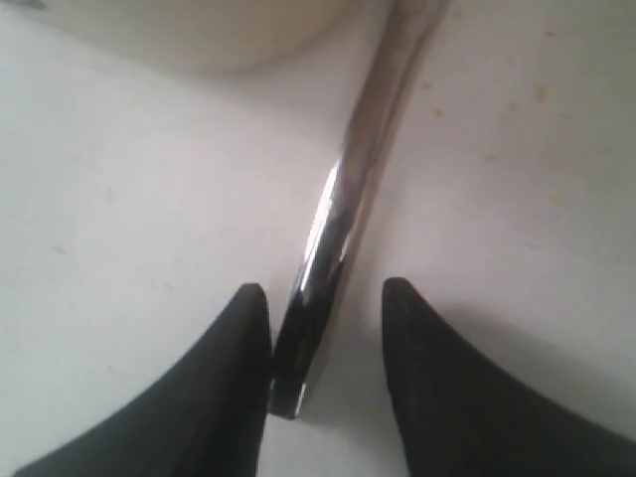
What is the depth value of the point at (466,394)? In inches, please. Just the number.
2.9
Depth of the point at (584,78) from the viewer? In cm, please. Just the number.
13.3
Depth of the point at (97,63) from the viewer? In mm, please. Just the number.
141
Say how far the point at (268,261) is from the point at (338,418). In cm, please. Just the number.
4.4
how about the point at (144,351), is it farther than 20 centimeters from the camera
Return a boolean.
False
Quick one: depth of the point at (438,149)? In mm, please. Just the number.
133
